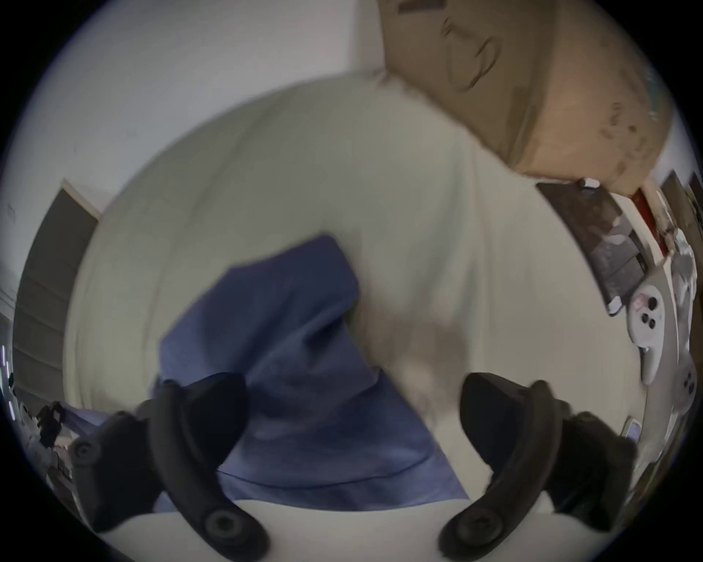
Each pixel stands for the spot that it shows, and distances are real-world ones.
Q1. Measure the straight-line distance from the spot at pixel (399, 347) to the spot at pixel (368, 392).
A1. 0.03 meters

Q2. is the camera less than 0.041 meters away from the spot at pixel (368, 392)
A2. no

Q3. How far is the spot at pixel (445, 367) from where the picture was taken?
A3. 0.10 meters

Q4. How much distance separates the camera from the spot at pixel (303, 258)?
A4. 0.13 meters

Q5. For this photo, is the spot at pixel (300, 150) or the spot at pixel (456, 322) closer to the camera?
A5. the spot at pixel (456, 322)

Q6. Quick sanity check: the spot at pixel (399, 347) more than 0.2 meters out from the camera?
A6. no

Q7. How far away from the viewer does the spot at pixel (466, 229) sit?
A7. 0.13 meters

